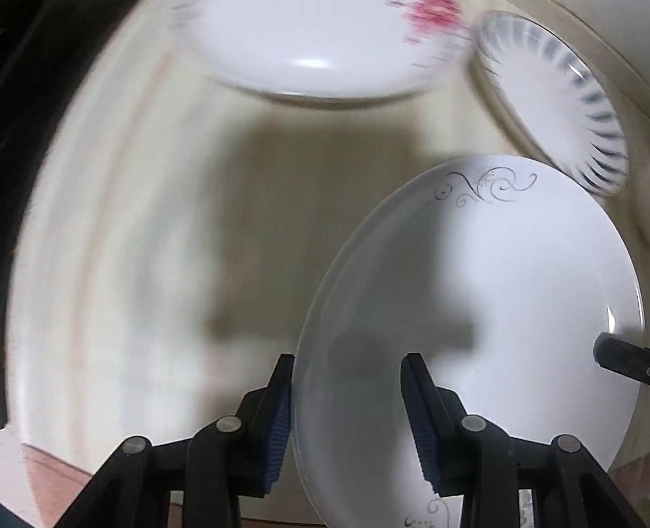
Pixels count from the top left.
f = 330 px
From the look of it, the striped counter at pixel (145,214) is 17.9 centimeters from the camera.
From the look of it, the spot at pixel (553,368) is 13.8 centimeters from the camera.
From the look of it, the spot at pixel (227,354) is 17.6 centimeters from the camera.
From the look of it, the spot at pixel (160,451) is 6.8 centimeters from the camera.
From the look of it, the spot at pixel (90,175) is 17.6 centimeters from the camera.
From the look of it, the spot at pixel (109,266) is 17.1 centimeters from the camera.
The spot at pixel (116,256) sits 17.3 centimeters from the camera.
